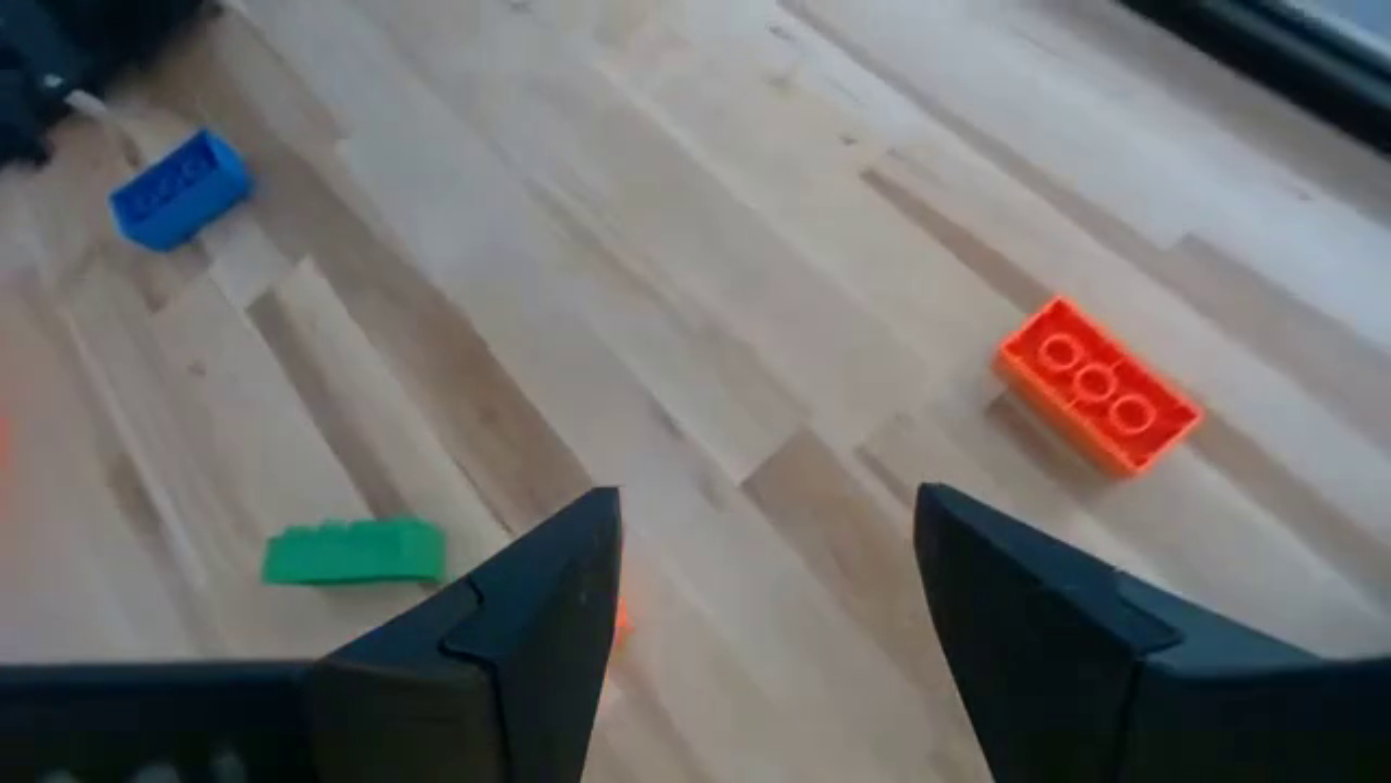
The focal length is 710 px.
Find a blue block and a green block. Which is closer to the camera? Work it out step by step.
Blue block: at (181, 194), depth ≈ 37.5 cm
Green block: at (374, 551), depth ≈ 28.9 cm
Compare the depths: 28.9 < 37.5
Closer to the camera: green block
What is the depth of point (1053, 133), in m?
0.312
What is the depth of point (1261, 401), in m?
0.264
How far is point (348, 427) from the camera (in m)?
0.337
